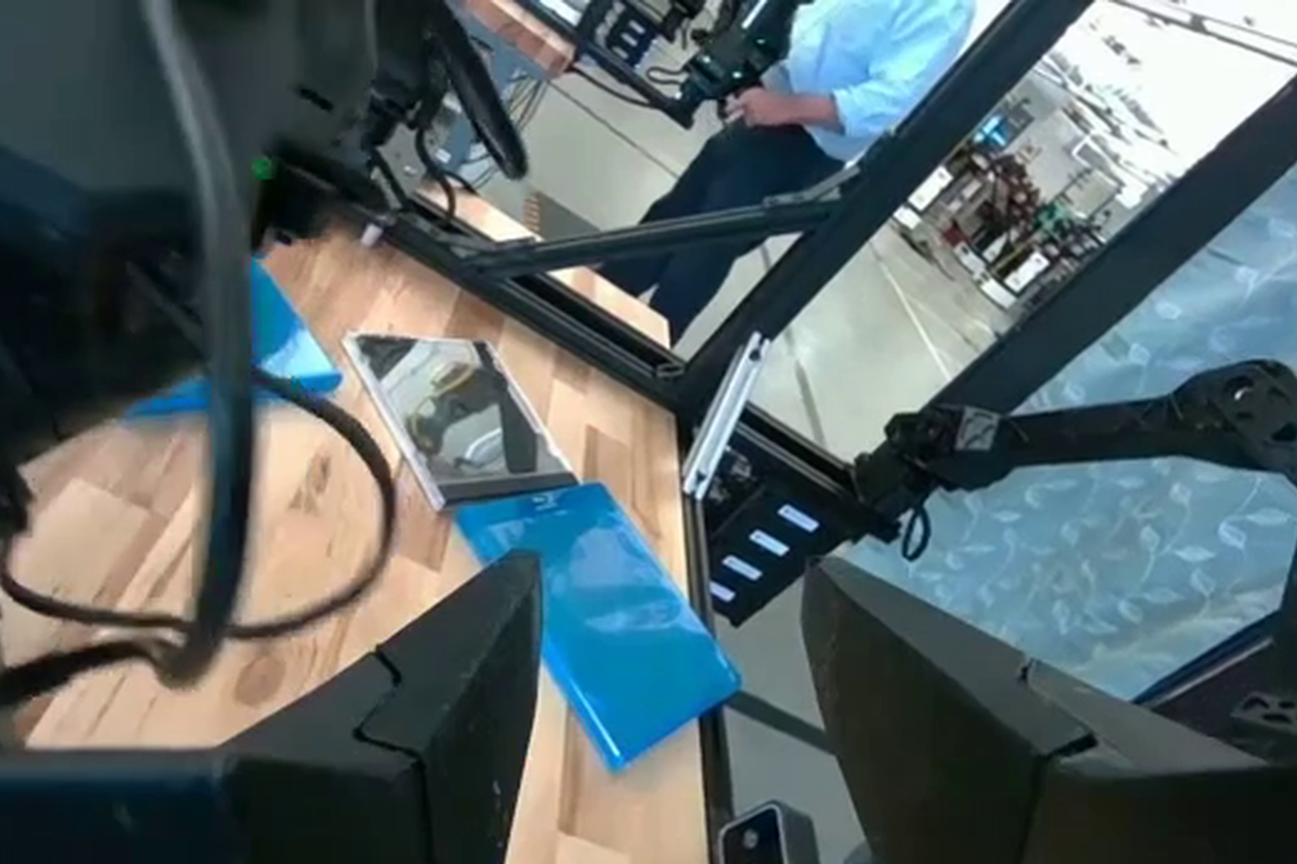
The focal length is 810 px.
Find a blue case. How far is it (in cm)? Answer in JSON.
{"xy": [636, 658], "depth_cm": 50.8}
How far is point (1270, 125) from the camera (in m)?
1.83
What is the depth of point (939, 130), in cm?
59.7
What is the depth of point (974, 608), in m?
2.39
